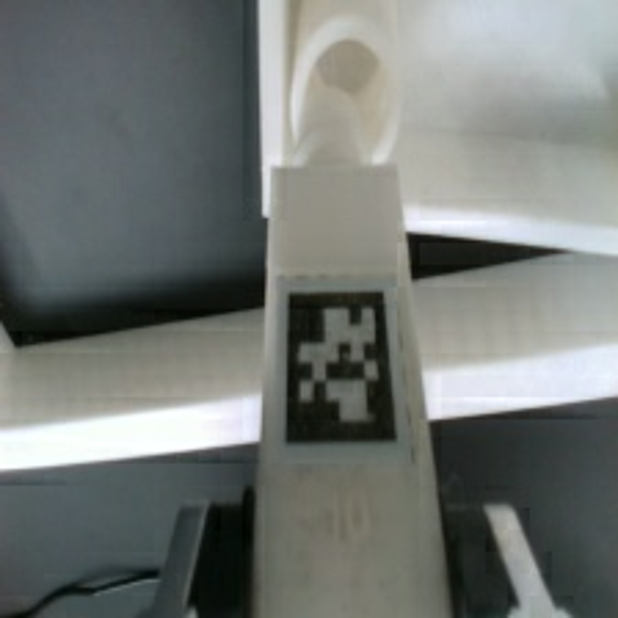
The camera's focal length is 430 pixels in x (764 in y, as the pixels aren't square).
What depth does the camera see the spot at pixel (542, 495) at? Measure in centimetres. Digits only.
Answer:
27.3
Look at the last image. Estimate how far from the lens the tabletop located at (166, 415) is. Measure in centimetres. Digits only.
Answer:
19.8
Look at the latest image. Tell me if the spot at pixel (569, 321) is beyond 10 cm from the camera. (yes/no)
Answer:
yes
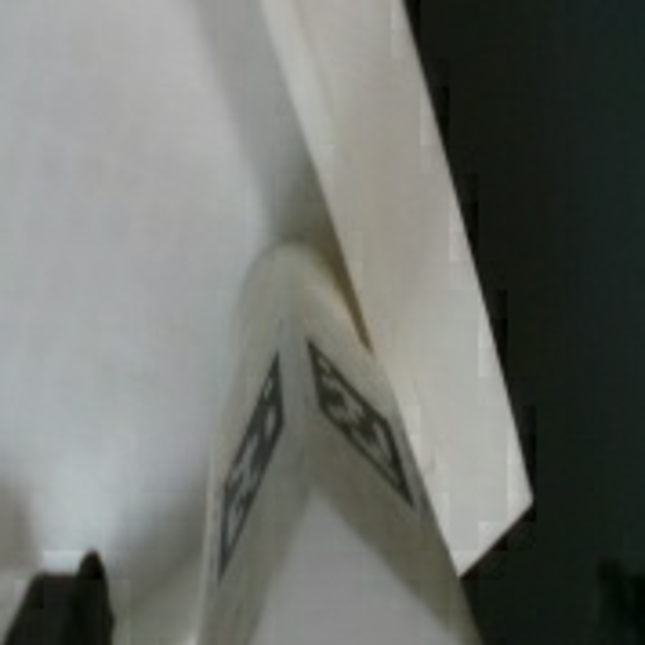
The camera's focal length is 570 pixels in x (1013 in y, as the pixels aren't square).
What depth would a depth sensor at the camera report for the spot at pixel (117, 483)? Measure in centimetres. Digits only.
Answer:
16.5
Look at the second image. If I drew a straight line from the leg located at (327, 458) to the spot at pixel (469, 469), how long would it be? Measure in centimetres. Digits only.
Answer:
8.1
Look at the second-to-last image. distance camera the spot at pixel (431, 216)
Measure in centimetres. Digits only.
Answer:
14.5
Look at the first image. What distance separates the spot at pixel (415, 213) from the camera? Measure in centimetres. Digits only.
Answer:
14.5
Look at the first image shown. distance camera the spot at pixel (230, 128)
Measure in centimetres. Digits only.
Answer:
17.0
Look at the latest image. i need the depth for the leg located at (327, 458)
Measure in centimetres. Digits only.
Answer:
7.9
